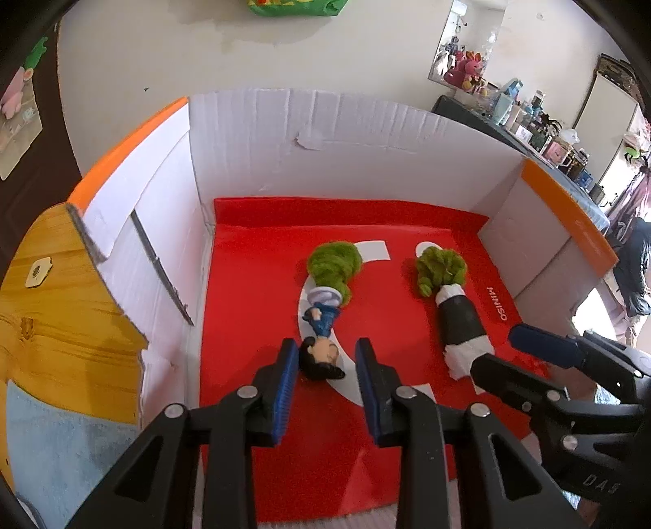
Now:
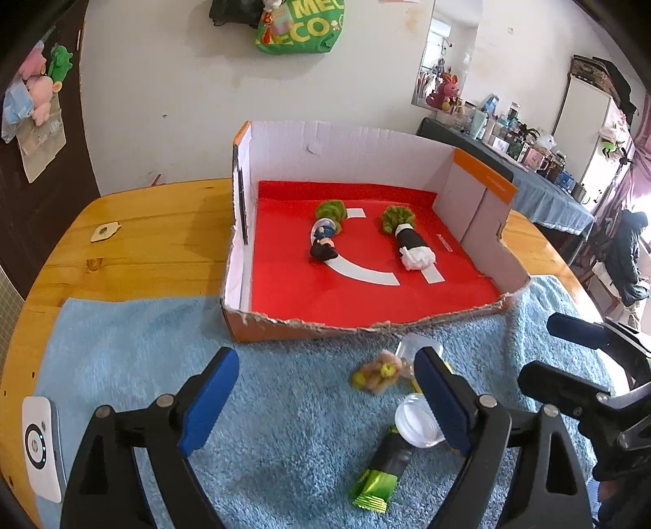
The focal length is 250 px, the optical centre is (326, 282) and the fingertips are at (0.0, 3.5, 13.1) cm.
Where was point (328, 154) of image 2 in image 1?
[334, 150]
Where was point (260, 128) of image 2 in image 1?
[206, 106]
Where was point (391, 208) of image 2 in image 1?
[433, 251]
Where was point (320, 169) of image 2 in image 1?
[318, 176]
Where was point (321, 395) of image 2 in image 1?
out of view
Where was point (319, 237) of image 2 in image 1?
[312, 332]
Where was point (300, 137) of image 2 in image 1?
[282, 119]
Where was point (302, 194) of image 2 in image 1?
[288, 218]
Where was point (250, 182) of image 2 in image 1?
[197, 204]
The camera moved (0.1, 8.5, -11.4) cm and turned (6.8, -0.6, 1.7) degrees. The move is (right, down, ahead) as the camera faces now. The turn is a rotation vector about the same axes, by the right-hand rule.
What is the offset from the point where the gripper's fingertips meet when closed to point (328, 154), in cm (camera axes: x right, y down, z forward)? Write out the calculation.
Same point in image 1: (334, 150)
Lens distortion: too large to triangulate
Depth by eye ≈ 27.6 cm
Right of the camera ≈ 0.3 cm
Down from the camera ≈ -15.6 cm
From the fingertips = (right, down, depth) − fingertips = (0.3, -15.6, 27.6) − (0.0, 3.5, 13.1) = (0.3, -19.1, 14.5) cm
Is that point where the fingertips would close? no
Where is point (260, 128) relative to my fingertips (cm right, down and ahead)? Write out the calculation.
Same point in image 1: (206, 106)
Lens distortion: too large to triangulate
Depth by eye ≈ 23.5 cm
Right of the camera ≈ -7.4 cm
Down from the camera ≈ -17.2 cm
From the fingertips = (right, down, depth) − fingertips = (-7.4, -17.2, 23.5) − (0.0, 3.5, 13.1) = (-7.4, -20.7, 10.4) cm
Is that point where the fingertips would close? no
